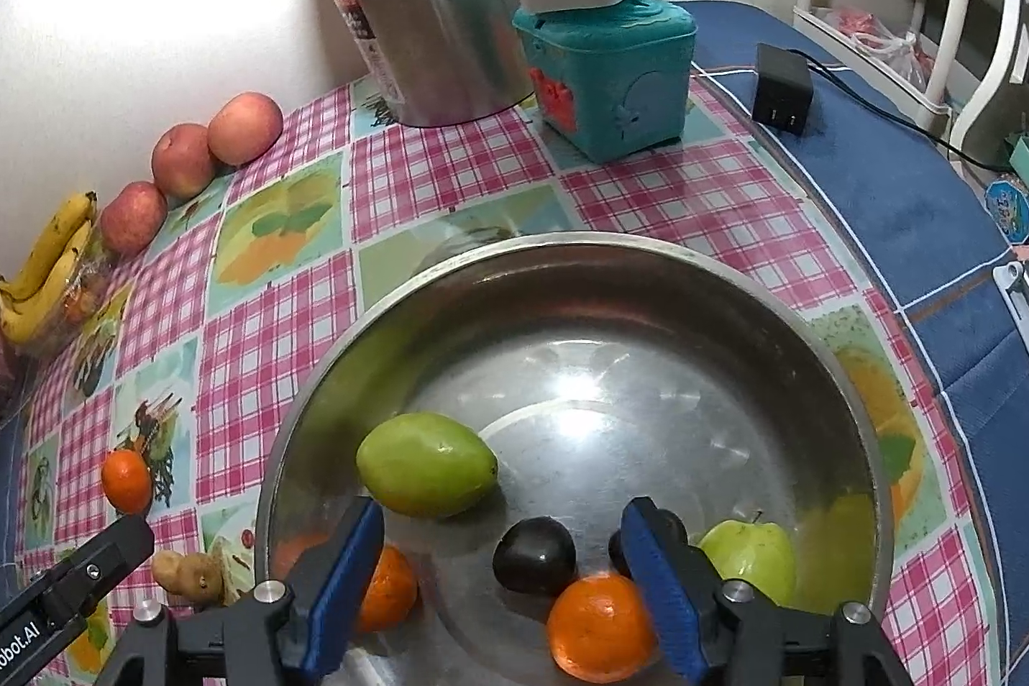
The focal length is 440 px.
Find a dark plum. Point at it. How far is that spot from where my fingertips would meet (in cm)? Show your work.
Where the fingertips would meet: pixel (502, 512), depth ≈ 12.9 cm
Dark plum: pixel (533, 553), depth ≈ 13.5 cm
Ahead = object depth − fingertip depth = 13.5 − 12.9 = 0.6 cm
Right of the fingertips ≈ 1.0 cm
Down from the fingertips ≈ 1.6 cm
Distance = √(ahead² + right² + down²) = √(0.6² + 1.0² + 1.6²) = 2.0 cm
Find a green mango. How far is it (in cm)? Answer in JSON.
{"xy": [425, 464], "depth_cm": 14.1}
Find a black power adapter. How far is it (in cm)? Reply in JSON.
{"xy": [783, 87], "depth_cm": 17.8}
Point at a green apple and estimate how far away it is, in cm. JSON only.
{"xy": [754, 563], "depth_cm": 10.6}
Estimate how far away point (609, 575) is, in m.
0.128
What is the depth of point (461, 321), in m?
0.183
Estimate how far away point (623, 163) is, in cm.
21.8
